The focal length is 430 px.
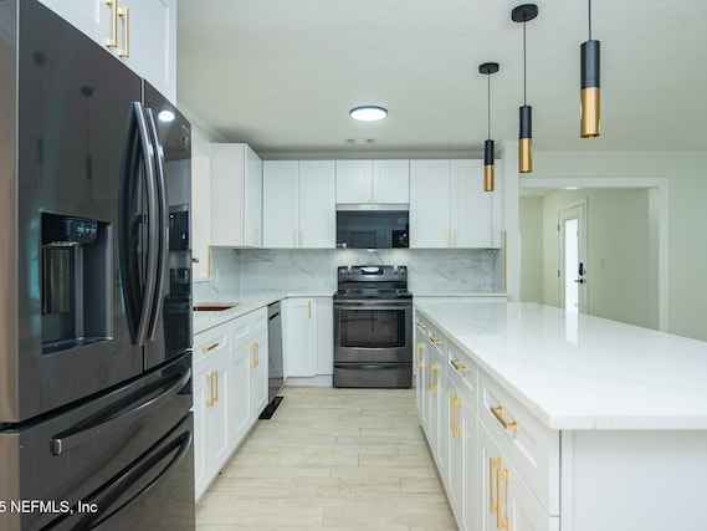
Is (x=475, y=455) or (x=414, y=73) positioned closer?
(x=475, y=455)

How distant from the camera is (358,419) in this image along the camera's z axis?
10.7 feet

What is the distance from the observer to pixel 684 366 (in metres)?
1.18

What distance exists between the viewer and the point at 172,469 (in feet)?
4.40

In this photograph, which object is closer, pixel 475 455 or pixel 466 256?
pixel 475 455

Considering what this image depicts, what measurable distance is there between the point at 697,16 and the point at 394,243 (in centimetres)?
273

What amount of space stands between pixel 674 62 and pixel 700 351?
6.37 ft

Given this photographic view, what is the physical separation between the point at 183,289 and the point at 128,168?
0.48 metres

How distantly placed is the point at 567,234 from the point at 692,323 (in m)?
2.44

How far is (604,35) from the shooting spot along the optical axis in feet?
7.06

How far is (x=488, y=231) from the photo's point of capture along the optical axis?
4.31 meters

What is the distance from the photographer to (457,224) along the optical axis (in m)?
4.31

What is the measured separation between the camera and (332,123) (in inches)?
142

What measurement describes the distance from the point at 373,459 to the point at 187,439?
1.42 m

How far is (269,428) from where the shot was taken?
309 centimetres

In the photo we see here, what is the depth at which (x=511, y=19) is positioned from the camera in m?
2.02

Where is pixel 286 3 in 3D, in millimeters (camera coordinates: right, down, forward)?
(-296, -1159, 1909)

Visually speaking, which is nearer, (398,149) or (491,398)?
(491,398)

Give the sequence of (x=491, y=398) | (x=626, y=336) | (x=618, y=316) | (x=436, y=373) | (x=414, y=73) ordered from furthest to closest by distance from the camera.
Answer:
(x=618, y=316)
(x=414, y=73)
(x=436, y=373)
(x=626, y=336)
(x=491, y=398)

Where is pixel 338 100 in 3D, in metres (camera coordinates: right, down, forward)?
(-0.11, -1.17, 3.07)

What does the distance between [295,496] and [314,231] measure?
2654mm

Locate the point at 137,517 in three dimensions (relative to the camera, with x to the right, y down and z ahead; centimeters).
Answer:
(-58, 67, 115)

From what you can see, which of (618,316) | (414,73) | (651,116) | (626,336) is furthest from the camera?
(618,316)
